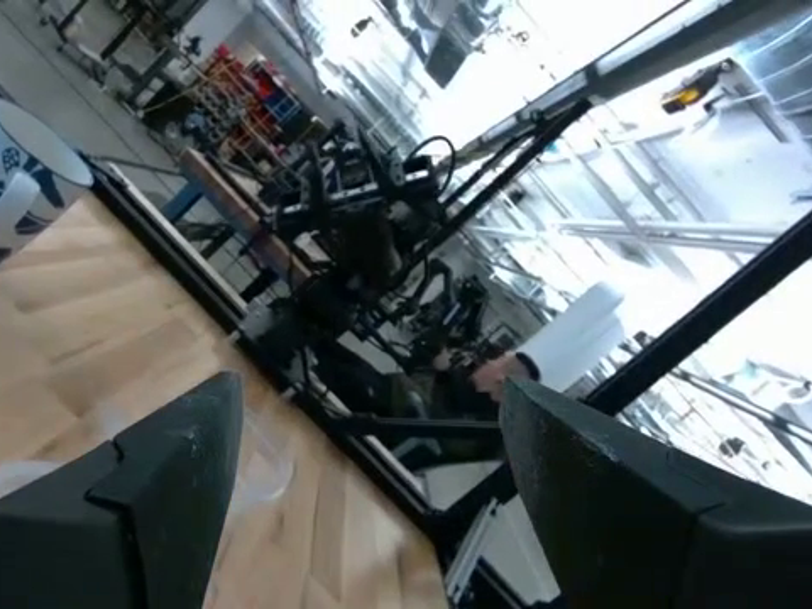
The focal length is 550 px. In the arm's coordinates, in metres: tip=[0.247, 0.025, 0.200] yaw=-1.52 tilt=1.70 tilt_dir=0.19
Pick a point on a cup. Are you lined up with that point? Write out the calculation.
Cup: pixel (12, 176)
Spot straight below the gripper: below the picture
Error right in the picture ~ -0.207 m
Error up in the picture ~ 0.276 m
Picture right, in the arm's axes = (cos(yaw), sin(yaw)) = (cos(-1.52), sin(-1.52)) = (0.051, -0.999)
Picture up, in the arm's axes = (-sin(yaw), cos(yaw)) = (0.999, 0.051)
Move = error right * picture right + error up * picture up = -0.207 * (0.051, -0.999) + 0.276 * (0.999, 0.051) = (0.265, 0.221) m
New position = tip + move = (0.247, 0.025) + (0.265, 0.221) = (0.512, 0.246) m
Distance to move = sqrt(0.265**2 + 0.221**2) = 0.345 m
Lined up (within 0.02 m)? 0.345 >= 0.02, so no
